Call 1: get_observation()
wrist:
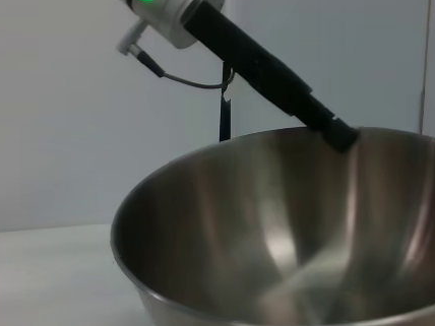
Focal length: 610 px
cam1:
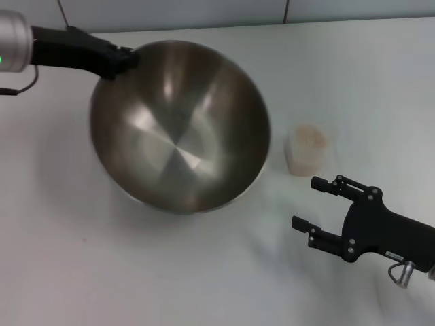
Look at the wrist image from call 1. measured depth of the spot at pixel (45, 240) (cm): 80
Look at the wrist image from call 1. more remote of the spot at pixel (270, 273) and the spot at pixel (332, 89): spot at pixel (332, 89)
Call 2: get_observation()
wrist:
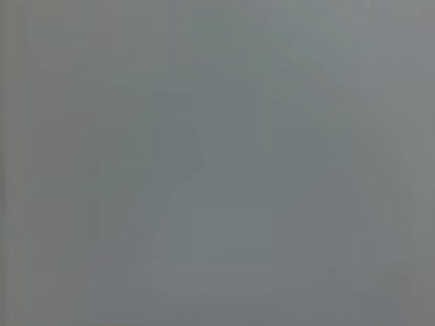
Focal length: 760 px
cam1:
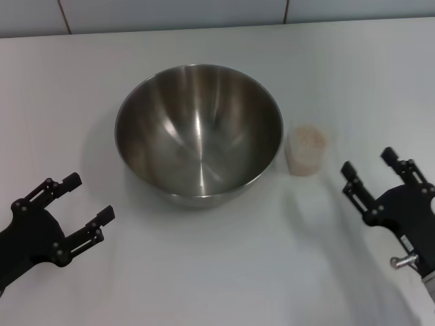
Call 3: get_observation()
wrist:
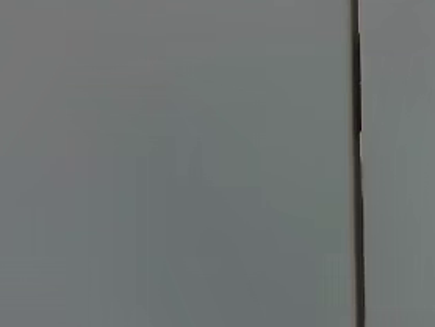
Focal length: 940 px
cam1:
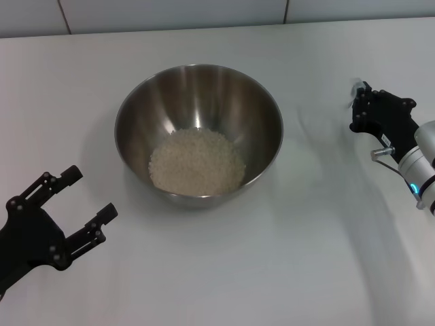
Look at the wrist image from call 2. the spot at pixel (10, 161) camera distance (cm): 66
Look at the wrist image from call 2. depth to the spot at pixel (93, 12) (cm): 63
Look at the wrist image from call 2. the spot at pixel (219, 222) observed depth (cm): 60
